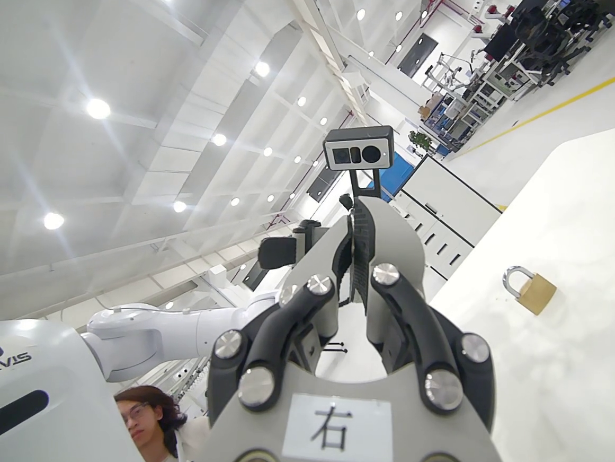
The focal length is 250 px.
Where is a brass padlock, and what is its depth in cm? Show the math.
Pixel: (537, 290)
Endpoints: (517, 300), (536, 274)
Apparent size = √((536 - 517)² + (300 - 274)²) = 32 px
True size ≈ 4.1 cm
Depth = focal length · true size / apparent size = 250 · 4.1 / 32 = 32.0 cm
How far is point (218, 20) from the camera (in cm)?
255.3
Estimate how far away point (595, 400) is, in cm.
18.6
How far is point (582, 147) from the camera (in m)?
0.444
